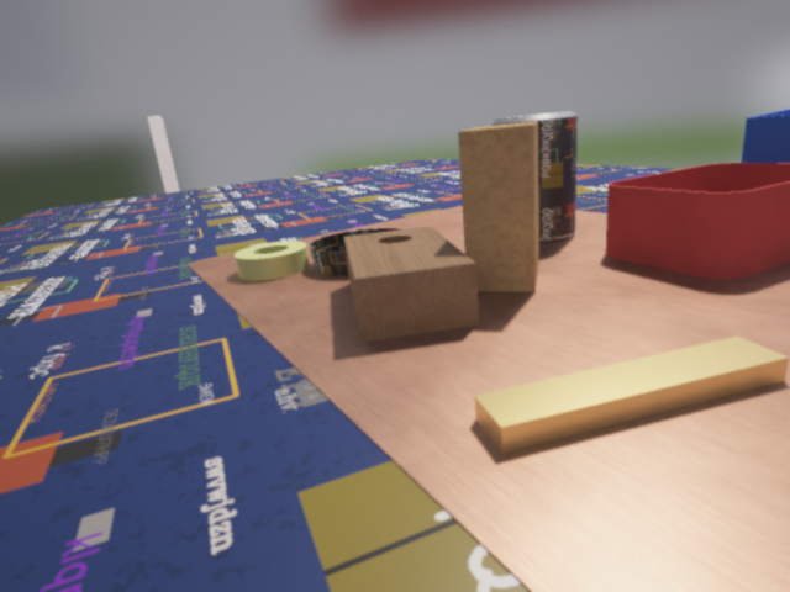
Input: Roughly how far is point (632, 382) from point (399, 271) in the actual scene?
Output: 129 millimeters
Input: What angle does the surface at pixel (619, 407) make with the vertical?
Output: 0°
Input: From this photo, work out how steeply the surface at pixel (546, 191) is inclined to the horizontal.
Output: 90°
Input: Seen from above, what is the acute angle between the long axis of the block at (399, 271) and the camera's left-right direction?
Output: 82°
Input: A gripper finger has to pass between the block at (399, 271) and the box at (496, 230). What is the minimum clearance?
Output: 9 millimeters
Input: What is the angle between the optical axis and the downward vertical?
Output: 71°
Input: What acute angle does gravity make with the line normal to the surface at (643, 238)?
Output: 90°
